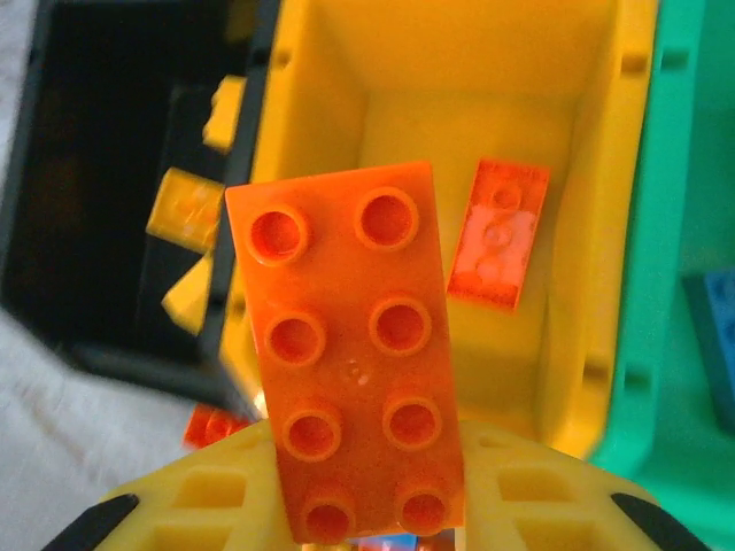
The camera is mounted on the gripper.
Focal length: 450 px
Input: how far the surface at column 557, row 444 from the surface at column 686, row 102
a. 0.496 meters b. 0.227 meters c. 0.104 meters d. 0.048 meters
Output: c
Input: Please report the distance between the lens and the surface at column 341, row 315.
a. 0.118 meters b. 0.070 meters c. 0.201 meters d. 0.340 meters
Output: b
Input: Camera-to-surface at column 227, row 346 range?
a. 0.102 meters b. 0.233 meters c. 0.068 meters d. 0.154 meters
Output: d
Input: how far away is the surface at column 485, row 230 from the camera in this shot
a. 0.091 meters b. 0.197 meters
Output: b
